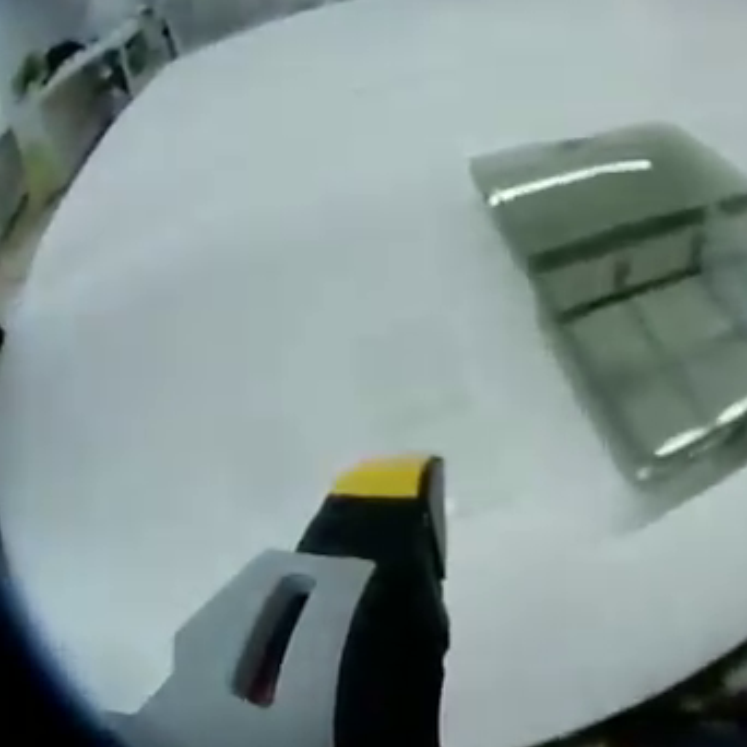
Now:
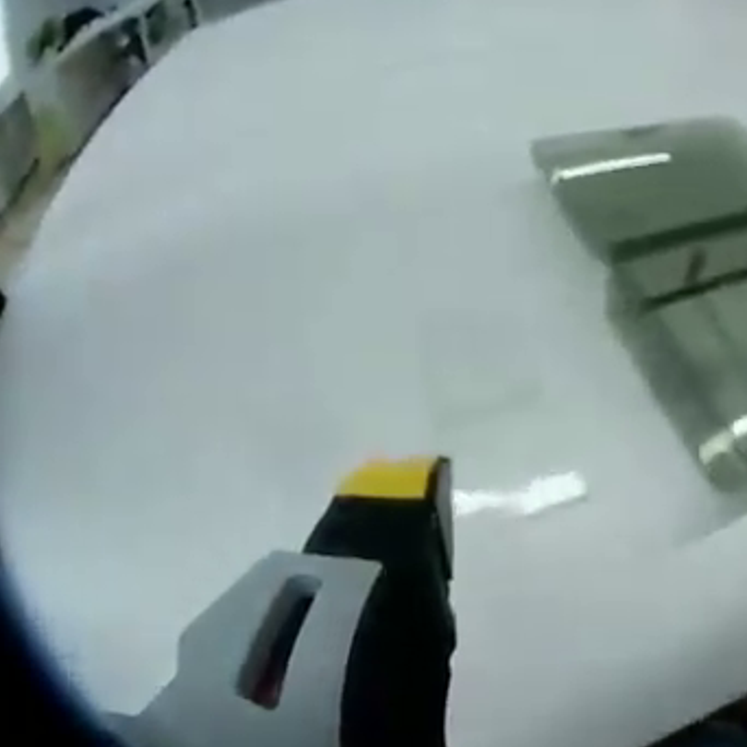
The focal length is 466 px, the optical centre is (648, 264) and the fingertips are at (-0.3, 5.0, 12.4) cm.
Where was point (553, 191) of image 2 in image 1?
[490, 207]
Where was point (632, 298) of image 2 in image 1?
[554, 307]
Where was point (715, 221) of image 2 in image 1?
[636, 227]
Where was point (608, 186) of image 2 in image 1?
[540, 200]
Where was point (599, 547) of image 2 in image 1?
[526, 543]
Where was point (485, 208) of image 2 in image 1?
[432, 227]
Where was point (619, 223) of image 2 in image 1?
[542, 235]
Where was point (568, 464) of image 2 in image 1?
[498, 466]
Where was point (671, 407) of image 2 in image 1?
[595, 411]
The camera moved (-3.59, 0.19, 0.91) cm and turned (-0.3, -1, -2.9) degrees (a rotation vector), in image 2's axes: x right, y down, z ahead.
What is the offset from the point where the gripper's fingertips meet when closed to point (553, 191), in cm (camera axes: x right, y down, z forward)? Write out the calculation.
In image 1: (490, 207)
Lens distortion: too large to triangulate
Depth by eye ≈ 27.5 cm
Right of the camera ≈ -5.8 cm
Down from the camera ≈ -4.4 cm
Offset = (right, down, depth) − fingertips = (-5.8, -4.4, 27.5) − (-0.3, 5.0, 12.4) = (-5.5, -9.4, 15.1) cm
Would the fingertips close on that exact spot? no
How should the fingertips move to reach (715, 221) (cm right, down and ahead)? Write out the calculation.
In image 1: (636, 227)
Lens distortion: small
Corrected for the turn = (636, 227) rotated by (0.3, 1, 2.9) degrees = (646, 224)
Shift in x = 646 − 715 = -69 px
Pixels from centre = 646 − 648 = -2 px
Depth = (focal length × move right − pixels from centre × move ahead) / shift = (466 × (-3.59) − (-2) × 0.91) / (-69) = (-1672.94 − (-1.82)) / (-69) = -1671.12 / (-69) = 24.2 cm
Right of the camera = (x − centre x) × depth / focal length = (715 − 648) × 24.2 / 466 = 3.5 cm
Down from the camera = (y − centre y) × depth / focal length = (221 − 264) × 24.2 / 466 = -2.2 cm
Offset = (right, down, depth) − fingertips = (3.5, -2.2, 24.2) − (-0.3, 5.0, 12.4) = (3.8, -7.2, 11.8) cm
Would the fingertips close on that exact spot? no
